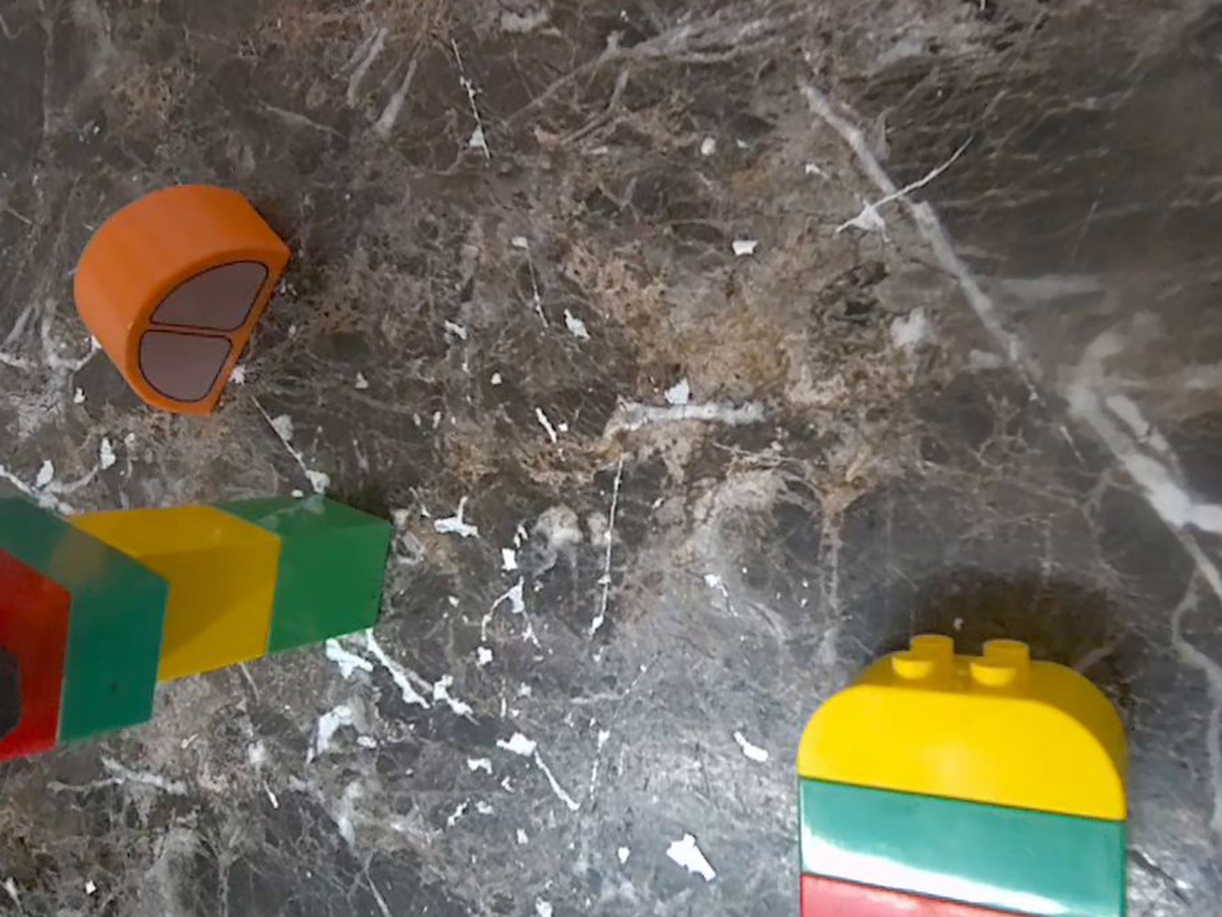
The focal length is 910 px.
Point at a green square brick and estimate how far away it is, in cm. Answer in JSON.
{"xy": [114, 618], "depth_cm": 19.0}
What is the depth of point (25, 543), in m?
0.198
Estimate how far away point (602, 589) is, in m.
0.247
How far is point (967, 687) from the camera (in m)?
0.179
